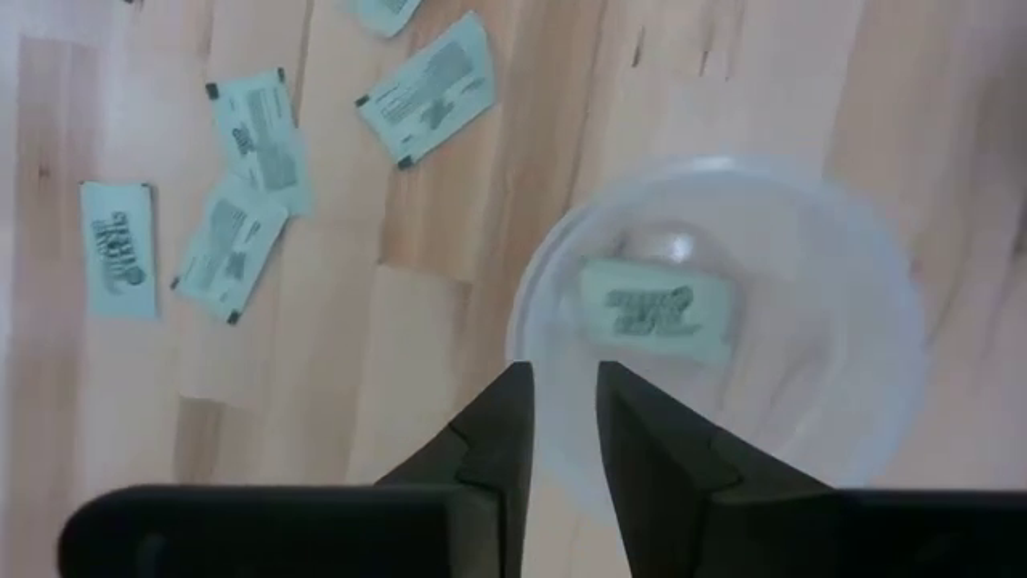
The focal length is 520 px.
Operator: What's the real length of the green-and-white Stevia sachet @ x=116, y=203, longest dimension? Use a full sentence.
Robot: The true length of the green-and-white Stevia sachet @ x=116, y=203, not its pixel size, is 6.0cm.
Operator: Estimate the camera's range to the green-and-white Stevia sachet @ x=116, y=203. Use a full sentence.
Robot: The green-and-white Stevia sachet @ x=116, y=203 is at a depth of 23.9cm.
